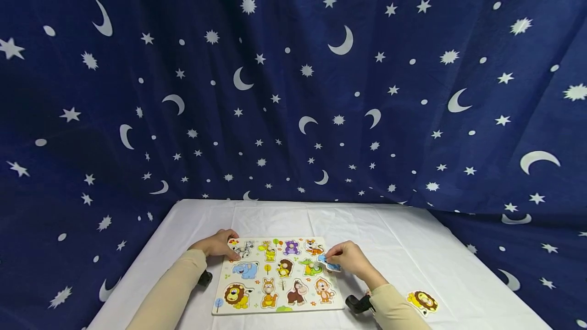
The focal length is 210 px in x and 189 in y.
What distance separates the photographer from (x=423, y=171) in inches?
26.44

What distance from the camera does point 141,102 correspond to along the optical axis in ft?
1.830

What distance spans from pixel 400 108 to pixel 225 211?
26.75 inches

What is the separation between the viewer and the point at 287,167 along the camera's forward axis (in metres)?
0.761

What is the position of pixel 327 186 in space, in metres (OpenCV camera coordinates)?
(0.150, 0.091, 0.811)

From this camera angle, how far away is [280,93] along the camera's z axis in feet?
1.923

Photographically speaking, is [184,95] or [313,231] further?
[313,231]

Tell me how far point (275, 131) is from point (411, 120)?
15.97 inches

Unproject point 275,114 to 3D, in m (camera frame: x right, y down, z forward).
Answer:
(-0.039, -0.169, 0.634)

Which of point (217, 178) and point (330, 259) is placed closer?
point (330, 259)

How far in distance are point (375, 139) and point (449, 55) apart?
0.923 ft

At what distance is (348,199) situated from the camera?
85.5 centimetres

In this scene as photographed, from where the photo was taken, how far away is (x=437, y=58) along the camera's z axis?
0.518 m

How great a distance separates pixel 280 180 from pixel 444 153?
0.526 m

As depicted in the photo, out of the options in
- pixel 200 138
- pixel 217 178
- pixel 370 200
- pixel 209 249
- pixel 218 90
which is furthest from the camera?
pixel 370 200

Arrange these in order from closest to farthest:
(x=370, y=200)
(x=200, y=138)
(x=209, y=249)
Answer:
(x=209, y=249), (x=200, y=138), (x=370, y=200)

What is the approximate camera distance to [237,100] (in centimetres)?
62.4

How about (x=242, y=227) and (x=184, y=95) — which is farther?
(x=242, y=227)

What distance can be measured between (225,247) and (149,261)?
20.2cm

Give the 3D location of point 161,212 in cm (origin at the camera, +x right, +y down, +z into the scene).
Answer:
(-41.7, 17.2, 69.2)

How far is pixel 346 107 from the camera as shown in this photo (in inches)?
23.48

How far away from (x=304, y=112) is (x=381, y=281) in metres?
0.500

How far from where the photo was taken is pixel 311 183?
31.67 inches
